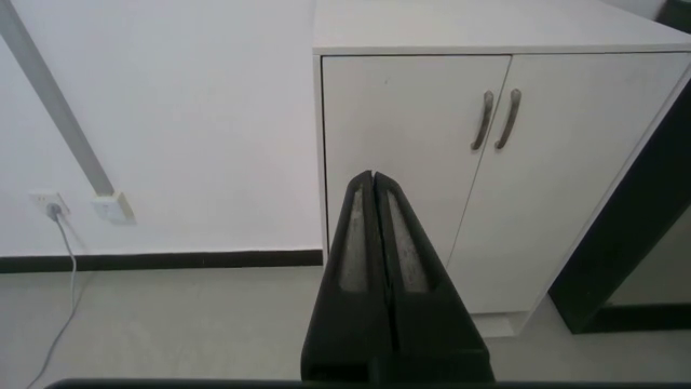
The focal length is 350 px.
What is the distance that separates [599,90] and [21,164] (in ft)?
3.274

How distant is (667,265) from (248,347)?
0.857 m

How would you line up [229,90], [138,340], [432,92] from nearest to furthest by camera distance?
[432,92], [229,90], [138,340]

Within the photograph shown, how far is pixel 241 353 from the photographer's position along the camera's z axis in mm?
779

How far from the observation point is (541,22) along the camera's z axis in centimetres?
43.9

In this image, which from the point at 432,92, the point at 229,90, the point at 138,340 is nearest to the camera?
the point at 432,92

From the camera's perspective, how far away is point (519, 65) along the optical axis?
0.385 m

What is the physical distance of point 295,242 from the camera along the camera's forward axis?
90.0 cm

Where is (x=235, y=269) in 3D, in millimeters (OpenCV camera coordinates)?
(-282, 186, 933)

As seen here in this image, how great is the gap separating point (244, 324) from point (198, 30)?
2.024 ft

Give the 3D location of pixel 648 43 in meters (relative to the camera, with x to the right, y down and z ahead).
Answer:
(0.325, -0.164, 0.379)

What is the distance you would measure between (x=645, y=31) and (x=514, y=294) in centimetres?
47.2

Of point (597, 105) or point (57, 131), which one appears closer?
point (597, 105)

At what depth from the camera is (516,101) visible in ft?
1.337

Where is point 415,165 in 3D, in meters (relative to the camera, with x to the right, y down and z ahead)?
(0.092, -0.042, 0.463)

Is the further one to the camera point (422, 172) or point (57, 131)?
point (57, 131)

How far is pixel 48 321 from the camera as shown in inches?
32.96

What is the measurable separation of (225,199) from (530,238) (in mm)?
611

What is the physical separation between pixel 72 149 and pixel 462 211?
0.718 m

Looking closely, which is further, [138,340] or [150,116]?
[138,340]

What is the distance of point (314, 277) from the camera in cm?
91.3

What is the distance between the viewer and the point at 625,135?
1.491 feet

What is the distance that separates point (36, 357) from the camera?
0.781 meters
